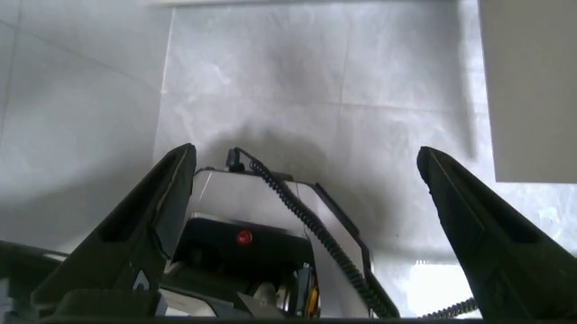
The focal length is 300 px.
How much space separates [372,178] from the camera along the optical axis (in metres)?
0.73

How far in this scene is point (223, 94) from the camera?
86.5cm

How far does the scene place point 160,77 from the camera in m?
0.90

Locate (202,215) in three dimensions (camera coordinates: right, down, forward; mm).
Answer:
(-165, 106, 569)

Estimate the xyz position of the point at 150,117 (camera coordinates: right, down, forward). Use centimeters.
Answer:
(-41.6, -13.1, 88.8)

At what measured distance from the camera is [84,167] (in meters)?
0.72

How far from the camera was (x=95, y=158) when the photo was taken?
2.439ft

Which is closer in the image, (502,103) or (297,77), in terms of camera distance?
(502,103)

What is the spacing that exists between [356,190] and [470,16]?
1.614 feet

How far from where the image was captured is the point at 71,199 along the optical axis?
2.315 feet

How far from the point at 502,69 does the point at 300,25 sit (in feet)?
1.63

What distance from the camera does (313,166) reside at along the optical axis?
0.77m

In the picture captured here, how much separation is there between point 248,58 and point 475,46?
575 millimetres

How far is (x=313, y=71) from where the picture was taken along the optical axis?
2.596 ft

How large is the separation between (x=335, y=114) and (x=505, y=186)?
41.1 cm

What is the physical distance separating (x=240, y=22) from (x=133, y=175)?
54.5 cm

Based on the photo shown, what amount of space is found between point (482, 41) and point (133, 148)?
892 millimetres

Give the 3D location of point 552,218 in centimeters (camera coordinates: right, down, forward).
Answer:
(55.2, 12.1, 61.2)

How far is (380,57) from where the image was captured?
2.443 ft

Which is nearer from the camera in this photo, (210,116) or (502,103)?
(502,103)

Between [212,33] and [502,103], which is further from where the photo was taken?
[212,33]
